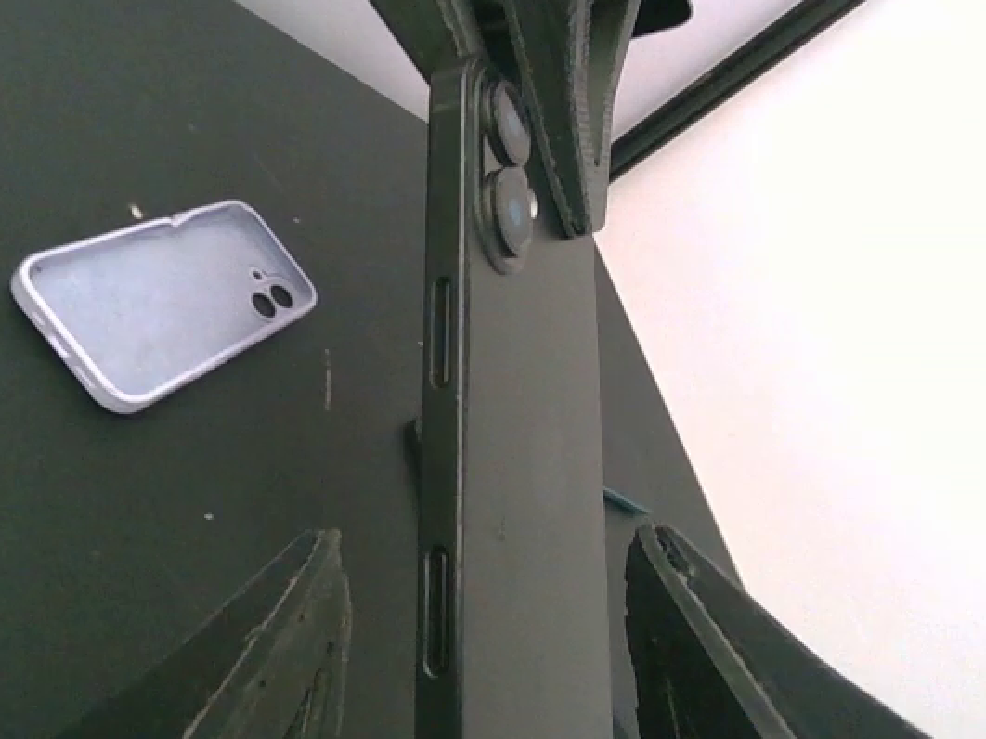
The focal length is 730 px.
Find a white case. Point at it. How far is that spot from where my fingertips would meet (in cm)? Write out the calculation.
Where the fingertips would meet: at (489, 567), depth ≈ 9.6 cm
White case: at (147, 303), depth ≈ 33.4 cm
Ahead = object depth - fingertip depth = 33.4 - 9.6 = 23.8 cm
Right of the fingertips ≈ -15.0 cm
Down from the fingertips ≈ -3.8 cm
Distance = sqrt(ahead^2 + right^2 + down^2) = sqrt(23.8^2 + (-15.0)^2 + (-3.8)^2) = 28.4 cm
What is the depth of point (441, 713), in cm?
9.8
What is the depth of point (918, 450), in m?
0.63
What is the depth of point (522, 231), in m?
0.13
